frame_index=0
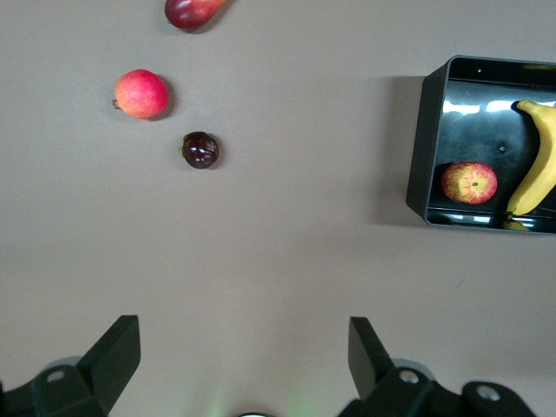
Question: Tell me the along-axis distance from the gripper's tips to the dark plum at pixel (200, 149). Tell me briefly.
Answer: The dark plum at pixel (200, 149): 41.0cm.

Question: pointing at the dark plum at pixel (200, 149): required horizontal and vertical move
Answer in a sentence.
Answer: The move is 9.5cm to the left and 10.8cm up.

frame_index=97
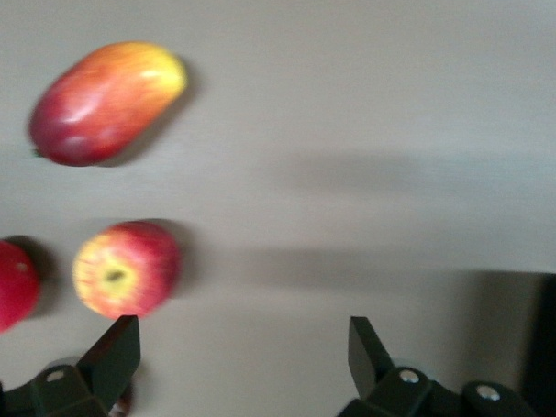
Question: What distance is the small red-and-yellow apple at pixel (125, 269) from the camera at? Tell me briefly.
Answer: 24.1cm, roughly.

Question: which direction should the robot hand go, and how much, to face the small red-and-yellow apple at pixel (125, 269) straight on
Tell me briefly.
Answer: 8.5cm to the left and 0.9cm up in the gripper frame.

